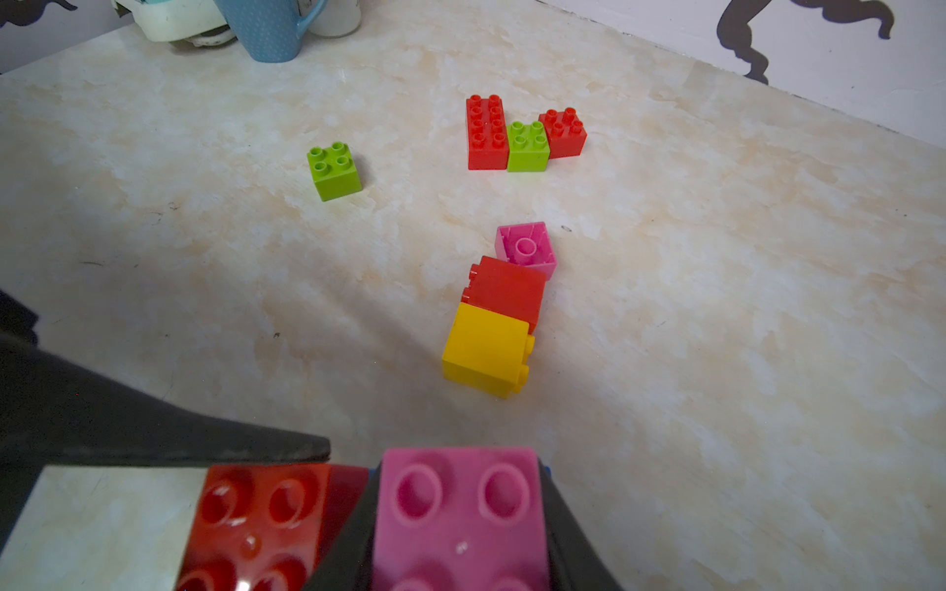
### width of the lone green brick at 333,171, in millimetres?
31

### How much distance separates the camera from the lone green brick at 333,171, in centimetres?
24.4

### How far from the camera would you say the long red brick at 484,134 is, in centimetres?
27.0

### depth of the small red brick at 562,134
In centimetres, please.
27.0

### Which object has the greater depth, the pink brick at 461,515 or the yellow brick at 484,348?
yellow brick

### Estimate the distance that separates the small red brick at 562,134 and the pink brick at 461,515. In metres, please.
0.271

